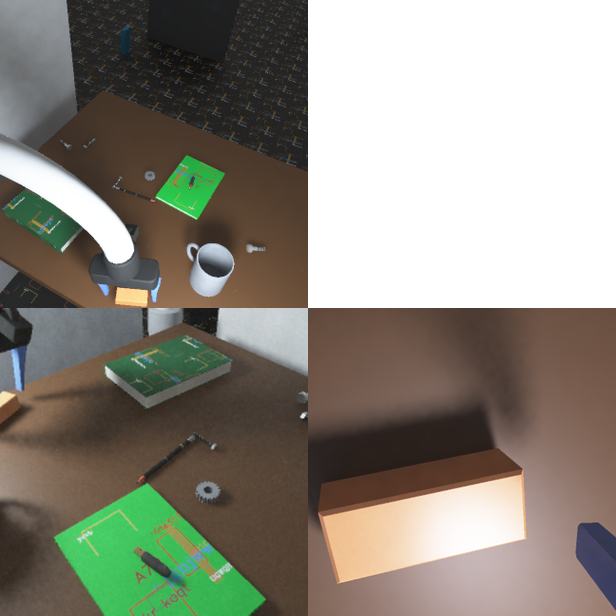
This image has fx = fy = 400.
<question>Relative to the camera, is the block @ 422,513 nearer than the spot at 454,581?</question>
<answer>Yes.</answer>
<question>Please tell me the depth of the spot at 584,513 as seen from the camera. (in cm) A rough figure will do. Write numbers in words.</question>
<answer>Nineteen centimetres.</answer>
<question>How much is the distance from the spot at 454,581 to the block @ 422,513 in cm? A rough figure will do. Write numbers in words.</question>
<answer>Six centimetres.</answer>
